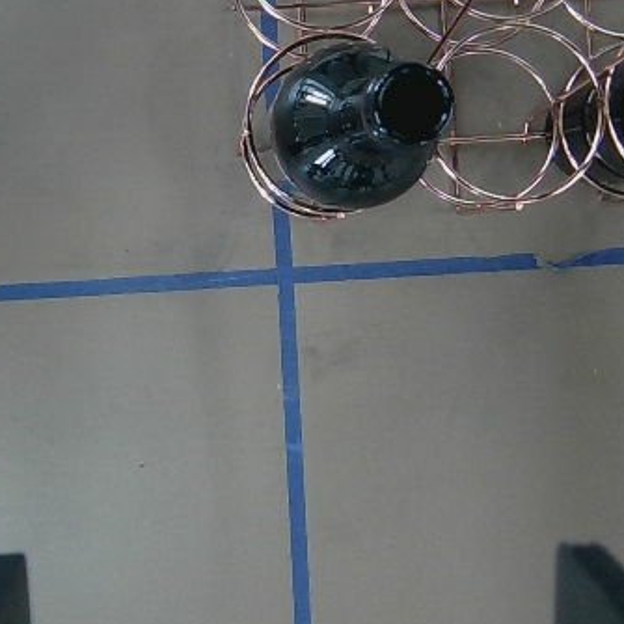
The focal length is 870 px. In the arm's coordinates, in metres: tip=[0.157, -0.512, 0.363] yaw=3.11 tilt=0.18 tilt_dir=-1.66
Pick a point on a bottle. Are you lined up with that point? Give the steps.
Bottle: at (352, 151)
Going straight down, the gripper lands at: (239, 387)
Error right in the image ≈ 0.043 m
Error up in the image ≈ 0.108 m
Image right, in the arm's axes = (cos(yaw), sin(yaw)) = (cos(3.11), sin(3.11)) = (-1.000, 0.032)
Image up, in the arm's axes = (-sin(yaw), cos(yaw)) = (-0.032, -1.000)
Move = error right * image right + error up * image up = 0.043 * (-1.000, 0.032) + 0.108 * (-0.032, -1.000) = (-0.046, -0.107) m
Goal = tip + move = (0.157, -0.512) + (-0.046, -0.107) = (0.111, -0.619) m
Length of the move = sqrt((-0.046)^2 + (-0.107)^2) = 0.116 m
Lined up (within 0.02 m)? 0.116 >= 0.02, so no
